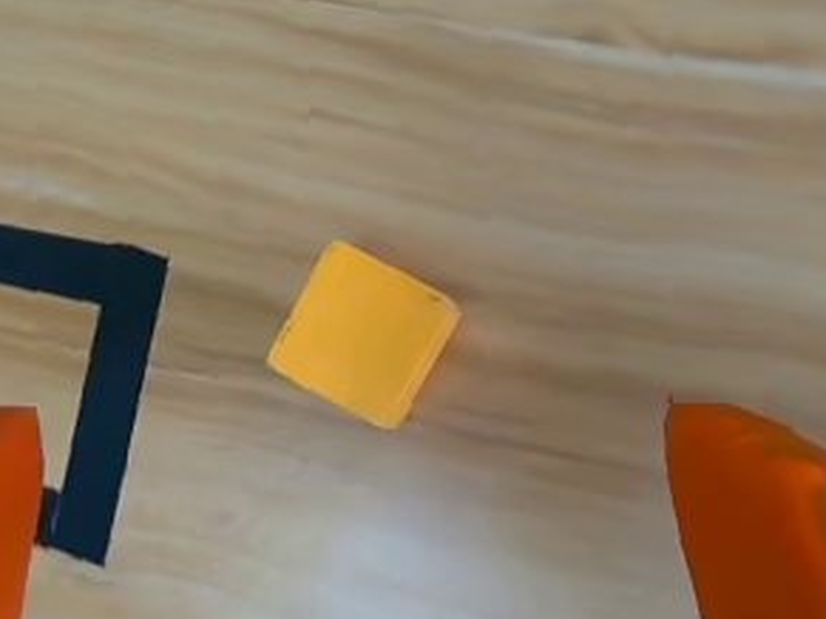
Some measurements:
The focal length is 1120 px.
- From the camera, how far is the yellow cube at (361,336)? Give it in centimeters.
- Approximately 30.3 cm.
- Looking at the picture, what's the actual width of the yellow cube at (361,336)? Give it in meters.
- I'd estimate 0.041 m.
